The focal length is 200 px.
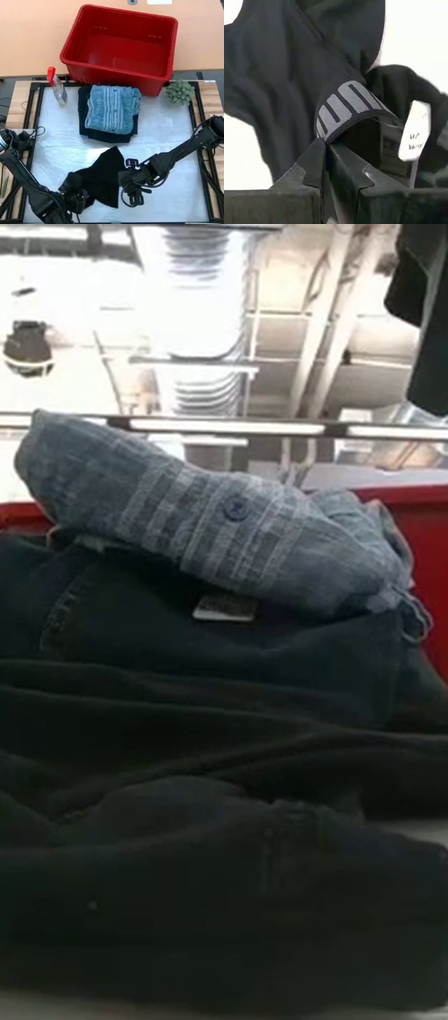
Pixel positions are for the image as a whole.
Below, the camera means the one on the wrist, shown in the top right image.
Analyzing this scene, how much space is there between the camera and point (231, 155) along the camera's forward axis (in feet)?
0.94

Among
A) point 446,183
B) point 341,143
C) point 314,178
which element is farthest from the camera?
point 446,183

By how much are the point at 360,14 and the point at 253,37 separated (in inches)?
5.26

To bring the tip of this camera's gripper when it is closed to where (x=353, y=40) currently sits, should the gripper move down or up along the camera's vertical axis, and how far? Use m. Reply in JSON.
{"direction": "up", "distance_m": 0.092}

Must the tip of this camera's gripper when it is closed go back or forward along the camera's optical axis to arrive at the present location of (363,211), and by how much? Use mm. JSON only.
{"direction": "back", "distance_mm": 53}

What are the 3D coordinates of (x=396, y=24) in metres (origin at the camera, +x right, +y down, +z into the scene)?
(0.056, -0.084, 0.202)

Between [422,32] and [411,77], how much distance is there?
43mm

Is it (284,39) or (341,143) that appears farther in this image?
(284,39)

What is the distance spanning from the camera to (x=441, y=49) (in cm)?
19.1

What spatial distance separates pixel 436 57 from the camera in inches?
7.57

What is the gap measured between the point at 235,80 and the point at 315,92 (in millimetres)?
117

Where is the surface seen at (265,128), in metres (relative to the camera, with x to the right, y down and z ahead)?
(-0.086, 0.020, 0.236)

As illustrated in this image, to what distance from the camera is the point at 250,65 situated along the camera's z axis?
0.799ft

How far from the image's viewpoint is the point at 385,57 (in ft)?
0.68

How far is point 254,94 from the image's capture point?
0.24 meters

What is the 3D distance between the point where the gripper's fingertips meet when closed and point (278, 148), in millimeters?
136

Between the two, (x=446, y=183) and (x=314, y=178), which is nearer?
(x=314, y=178)

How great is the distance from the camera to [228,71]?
0.25 metres

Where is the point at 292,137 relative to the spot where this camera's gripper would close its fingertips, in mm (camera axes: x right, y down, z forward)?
(-43, 9, 113)

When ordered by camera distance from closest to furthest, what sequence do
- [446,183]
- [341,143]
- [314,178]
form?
[314,178], [341,143], [446,183]

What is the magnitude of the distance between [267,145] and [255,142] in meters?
0.04

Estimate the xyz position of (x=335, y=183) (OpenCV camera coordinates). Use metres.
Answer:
(0.000, 0.030, 0.085)

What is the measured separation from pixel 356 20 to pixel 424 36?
65 millimetres

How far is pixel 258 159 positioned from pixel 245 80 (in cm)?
10.9

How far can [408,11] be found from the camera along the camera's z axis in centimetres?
19.8

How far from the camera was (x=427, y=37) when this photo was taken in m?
0.19
